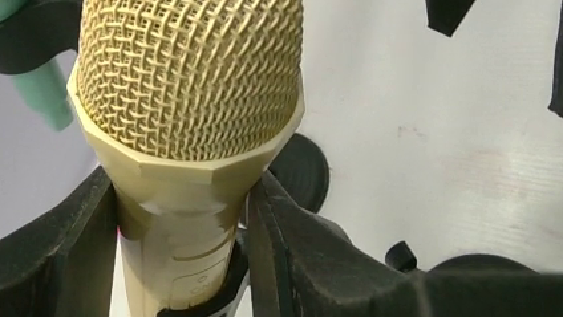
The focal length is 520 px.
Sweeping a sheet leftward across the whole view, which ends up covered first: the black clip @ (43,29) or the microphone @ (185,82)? the microphone
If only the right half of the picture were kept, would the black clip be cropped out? yes
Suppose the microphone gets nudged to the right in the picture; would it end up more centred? yes
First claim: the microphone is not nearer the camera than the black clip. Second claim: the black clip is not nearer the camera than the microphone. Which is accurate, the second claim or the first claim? the second claim
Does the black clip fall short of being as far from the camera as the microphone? no
